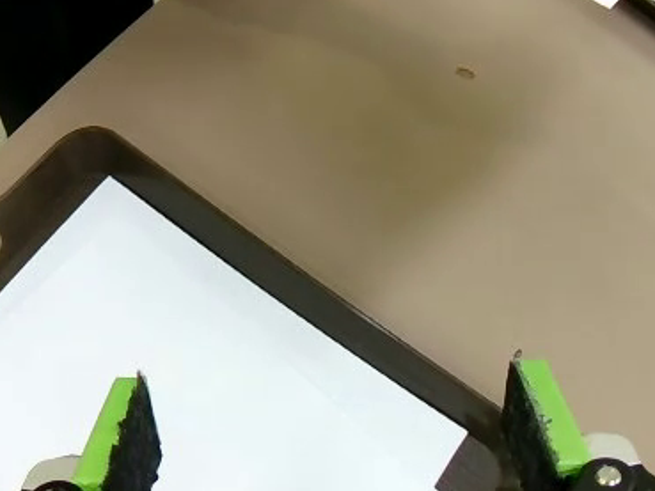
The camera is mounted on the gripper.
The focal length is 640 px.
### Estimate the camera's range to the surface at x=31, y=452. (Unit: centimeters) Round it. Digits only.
35

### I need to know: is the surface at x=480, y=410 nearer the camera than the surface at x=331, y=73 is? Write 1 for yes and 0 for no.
1

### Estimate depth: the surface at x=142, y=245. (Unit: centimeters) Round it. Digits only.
41

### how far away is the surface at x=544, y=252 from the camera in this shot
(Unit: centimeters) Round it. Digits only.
47

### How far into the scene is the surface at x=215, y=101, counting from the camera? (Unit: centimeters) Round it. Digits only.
47

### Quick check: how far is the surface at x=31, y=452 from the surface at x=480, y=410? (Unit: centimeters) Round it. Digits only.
28

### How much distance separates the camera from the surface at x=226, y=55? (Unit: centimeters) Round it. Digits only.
48

